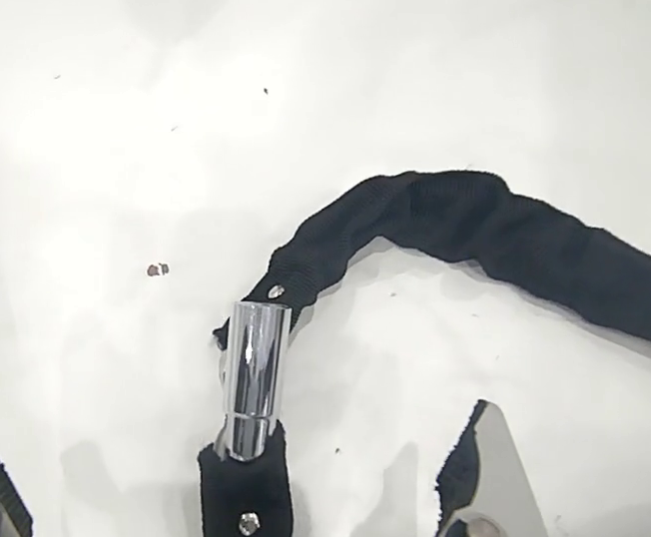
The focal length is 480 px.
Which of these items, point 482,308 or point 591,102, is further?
point 591,102

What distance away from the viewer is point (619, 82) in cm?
25.9

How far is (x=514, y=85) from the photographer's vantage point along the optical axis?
10.10 inches

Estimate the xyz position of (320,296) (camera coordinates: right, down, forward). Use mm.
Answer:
(-2, 11, 199)

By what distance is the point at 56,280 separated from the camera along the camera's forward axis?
19.7 cm

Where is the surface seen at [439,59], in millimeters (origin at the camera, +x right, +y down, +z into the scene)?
(52, -97, 264)

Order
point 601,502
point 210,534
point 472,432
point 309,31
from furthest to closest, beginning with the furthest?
point 309,31, point 601,502, point 210,534, point 472,432

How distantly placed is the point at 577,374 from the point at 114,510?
0.581 ft

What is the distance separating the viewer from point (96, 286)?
0.197 m

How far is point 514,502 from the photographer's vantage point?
9.5cm

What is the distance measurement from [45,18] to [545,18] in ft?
0.870

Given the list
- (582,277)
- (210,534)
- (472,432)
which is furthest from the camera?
(582,277)

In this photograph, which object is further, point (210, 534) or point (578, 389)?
point (578, 389)

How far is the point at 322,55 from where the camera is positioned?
0.264 meters

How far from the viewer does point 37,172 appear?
0.226 meters

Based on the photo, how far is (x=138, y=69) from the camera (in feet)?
0.849

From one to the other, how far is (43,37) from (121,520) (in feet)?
0.873

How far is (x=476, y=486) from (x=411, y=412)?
0.267 ft

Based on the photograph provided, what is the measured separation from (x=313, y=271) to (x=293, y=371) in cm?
3.8

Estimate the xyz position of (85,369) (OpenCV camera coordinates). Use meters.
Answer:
(-0.096, 0.039, 0.178)

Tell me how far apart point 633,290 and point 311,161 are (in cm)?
13.4

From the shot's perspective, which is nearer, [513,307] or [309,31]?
[513,307]

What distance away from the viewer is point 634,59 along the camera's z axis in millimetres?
267
